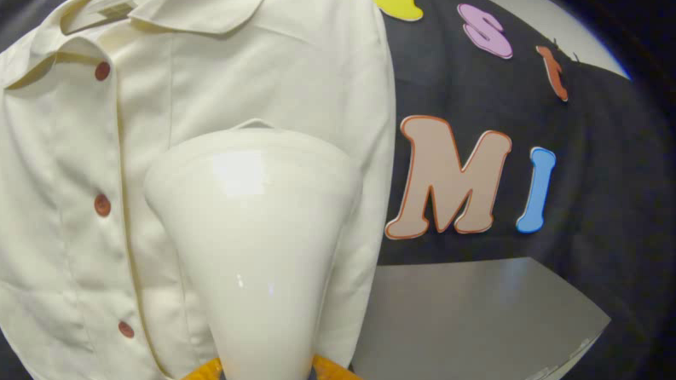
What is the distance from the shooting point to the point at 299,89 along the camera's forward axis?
0.143 meters

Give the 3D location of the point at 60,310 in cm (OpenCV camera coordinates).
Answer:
(-19.7, 9.2, 10.1)

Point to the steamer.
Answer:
(255, 262)

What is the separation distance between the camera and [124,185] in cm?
11.6

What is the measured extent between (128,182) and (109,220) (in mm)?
29

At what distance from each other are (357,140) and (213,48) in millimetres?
102

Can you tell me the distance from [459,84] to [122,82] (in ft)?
2.113

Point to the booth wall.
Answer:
[592,177]

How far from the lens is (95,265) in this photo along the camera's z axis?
114mm

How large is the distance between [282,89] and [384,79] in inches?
2.60

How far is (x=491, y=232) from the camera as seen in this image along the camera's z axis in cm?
65.8

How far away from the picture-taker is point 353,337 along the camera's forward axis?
0.564ft

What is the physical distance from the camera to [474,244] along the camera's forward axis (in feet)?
2.138

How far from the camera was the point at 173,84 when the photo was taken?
119 millimetres

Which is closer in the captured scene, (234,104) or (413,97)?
(234,104)

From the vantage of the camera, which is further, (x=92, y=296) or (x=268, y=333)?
(x=92, y=296)

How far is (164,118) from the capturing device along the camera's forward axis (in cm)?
12.0

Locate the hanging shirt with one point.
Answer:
(80, 203)

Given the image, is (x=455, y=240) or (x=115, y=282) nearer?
(x=115, y=282)

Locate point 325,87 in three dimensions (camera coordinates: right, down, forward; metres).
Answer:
(-0.004, -0.068, 0.149)
